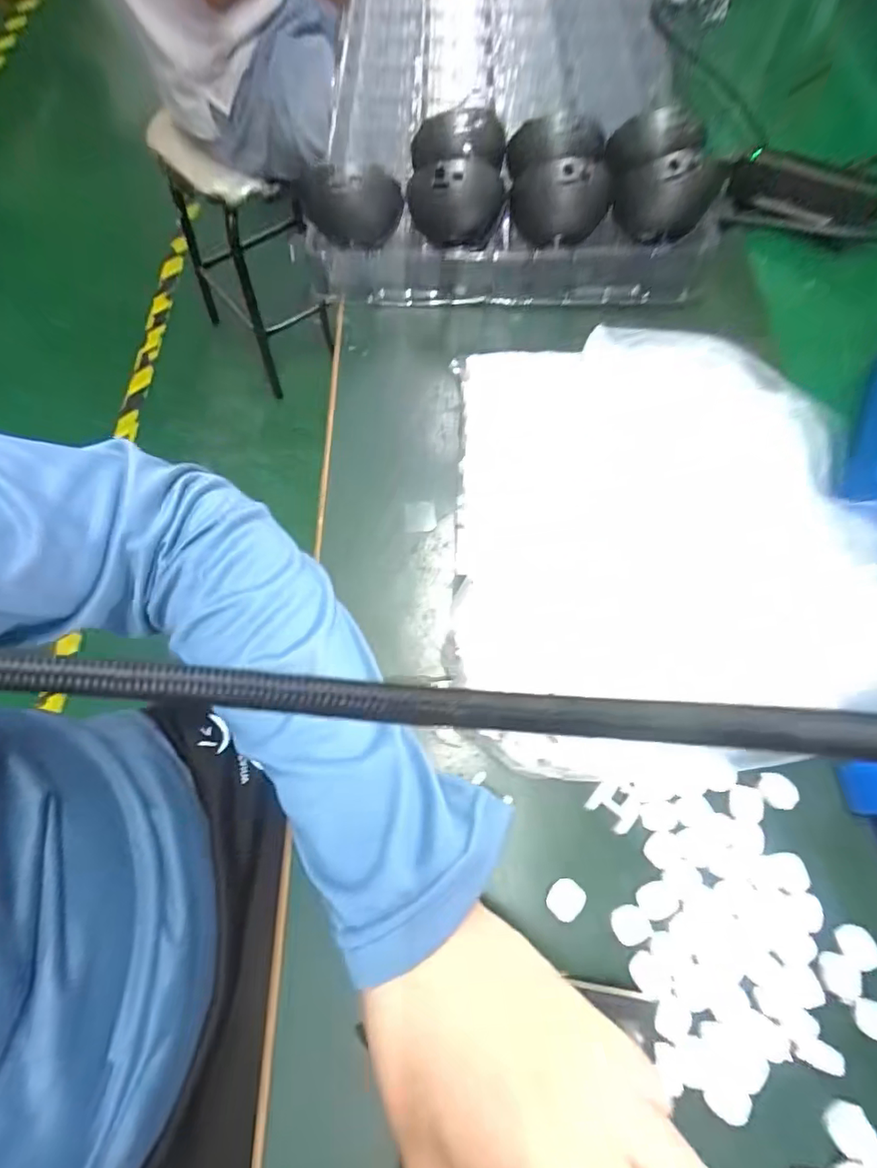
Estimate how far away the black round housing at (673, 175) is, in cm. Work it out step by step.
Edge pixels: (665, 106), (665, 243)
Real span: about 9.8 cm
Span in pixels = 243 - 106 = 137 px
Focal length: about 510 px
Depth = focal length * real span / span in pixels = 510 * 9.8 / 137 = 36.5 cm
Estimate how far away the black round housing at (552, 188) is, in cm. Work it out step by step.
Edge pixels: (559, 111), (559, 247)
Real span: about 10.0 cm
Span in pixels = 247 - 111 = 136 px
Depth = focal length * real span / span in pixels = 510 * 10.0 / 136 = 37.5 cm
